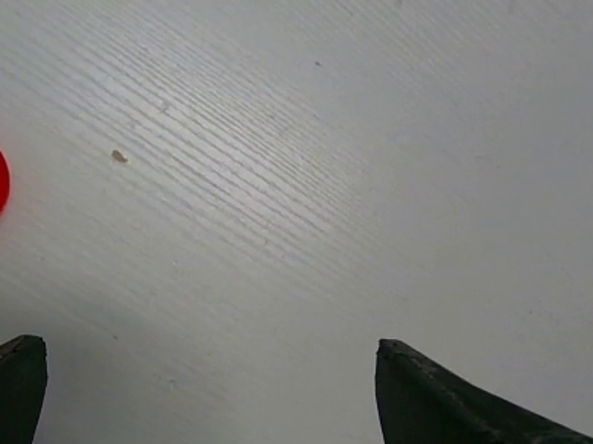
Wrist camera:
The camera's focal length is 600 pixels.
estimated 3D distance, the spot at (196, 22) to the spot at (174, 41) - 14 mm
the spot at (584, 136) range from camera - 344 mm
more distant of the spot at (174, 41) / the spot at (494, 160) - the spot at (494, 160)
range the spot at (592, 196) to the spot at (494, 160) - 67 mm
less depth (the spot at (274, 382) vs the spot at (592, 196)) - the spot at (274, 382)
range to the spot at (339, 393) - 296 mm
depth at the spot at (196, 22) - 266 mm
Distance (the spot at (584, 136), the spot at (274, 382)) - 213 mm
